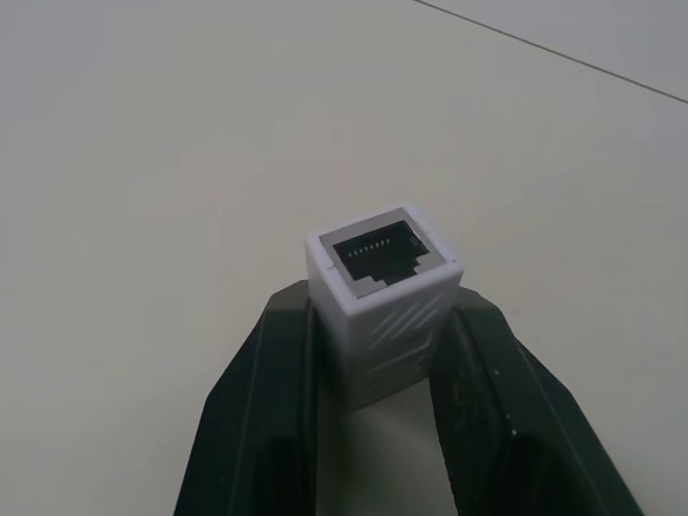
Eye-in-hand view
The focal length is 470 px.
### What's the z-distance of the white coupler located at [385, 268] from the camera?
Looks like 6.9 cm.

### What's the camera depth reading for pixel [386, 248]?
7.1 cm, roughly.

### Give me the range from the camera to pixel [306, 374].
I'd say 6.5 cm.

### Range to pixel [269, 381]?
About 6.4 cm.

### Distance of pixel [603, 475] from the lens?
Close to 5.7 cm.

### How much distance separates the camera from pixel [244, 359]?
Roughly 6.9 cm.

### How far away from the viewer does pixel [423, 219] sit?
Roughly 7.5 cm.

